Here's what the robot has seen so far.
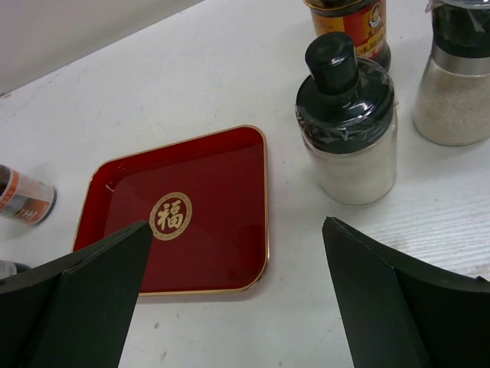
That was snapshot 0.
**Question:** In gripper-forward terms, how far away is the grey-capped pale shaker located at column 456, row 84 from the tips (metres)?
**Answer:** 0.094

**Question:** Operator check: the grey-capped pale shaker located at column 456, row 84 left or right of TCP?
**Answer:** right

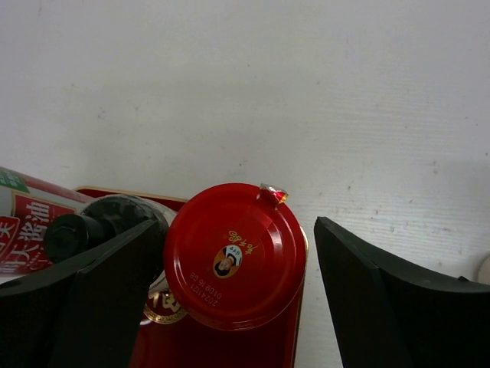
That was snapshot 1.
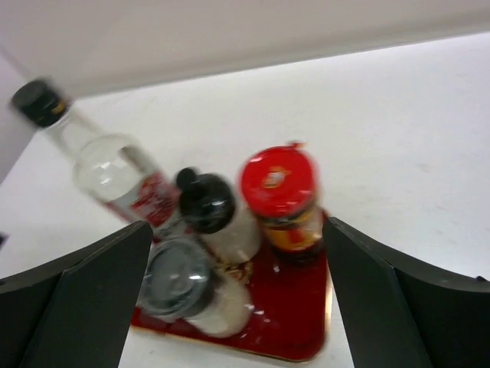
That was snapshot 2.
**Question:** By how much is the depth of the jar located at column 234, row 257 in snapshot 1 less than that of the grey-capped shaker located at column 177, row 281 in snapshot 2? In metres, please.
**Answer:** 0.097

